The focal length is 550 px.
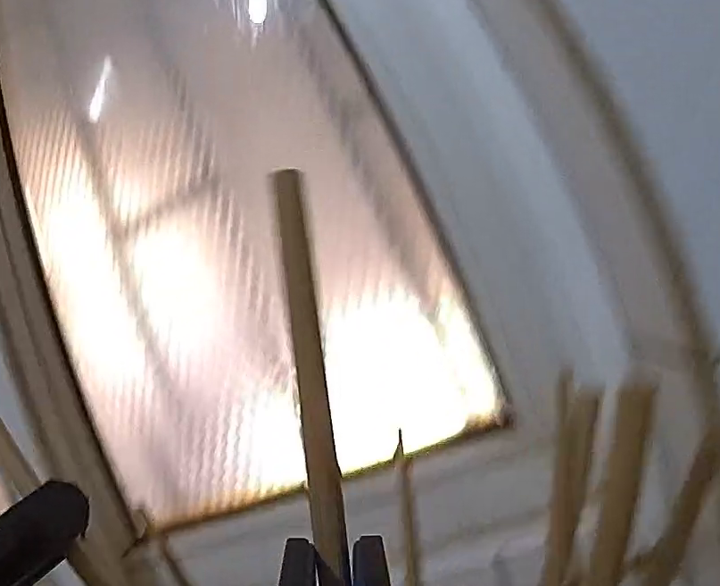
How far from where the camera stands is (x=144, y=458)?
0.399 metres

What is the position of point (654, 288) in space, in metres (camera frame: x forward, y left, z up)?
(0.174, -0.103, 0.006)

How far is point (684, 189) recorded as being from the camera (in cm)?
15.3

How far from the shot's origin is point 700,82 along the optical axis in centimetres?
15.1

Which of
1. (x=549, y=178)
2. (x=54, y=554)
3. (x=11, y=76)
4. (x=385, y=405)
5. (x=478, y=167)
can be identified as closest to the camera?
(x=54, y=554)

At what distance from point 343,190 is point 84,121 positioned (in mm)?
248

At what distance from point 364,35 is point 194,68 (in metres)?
0.145

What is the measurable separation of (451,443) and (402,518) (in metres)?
0.057

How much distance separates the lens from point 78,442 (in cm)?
37.3

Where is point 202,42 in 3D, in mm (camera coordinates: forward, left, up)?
(400, 122, 209)

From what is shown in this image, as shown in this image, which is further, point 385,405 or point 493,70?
point 385,405

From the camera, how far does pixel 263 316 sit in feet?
1.246

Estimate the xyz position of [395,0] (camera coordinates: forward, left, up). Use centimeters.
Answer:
(33.4, -2.5, 20.0)

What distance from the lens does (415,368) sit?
355 mm

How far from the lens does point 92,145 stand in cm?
41.9

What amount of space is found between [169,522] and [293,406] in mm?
149

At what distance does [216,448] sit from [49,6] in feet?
1.558

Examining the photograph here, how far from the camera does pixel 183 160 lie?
15.68 inches

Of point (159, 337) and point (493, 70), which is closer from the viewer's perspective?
point (493, 70)

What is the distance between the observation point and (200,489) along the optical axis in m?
0.388

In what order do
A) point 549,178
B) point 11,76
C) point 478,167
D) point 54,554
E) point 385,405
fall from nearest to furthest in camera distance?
point 54,554 → point 549,178 → point 478,167 → point 385,405 → point 11,76

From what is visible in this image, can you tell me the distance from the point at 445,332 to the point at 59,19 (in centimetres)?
47.3

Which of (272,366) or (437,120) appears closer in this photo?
(437,120)
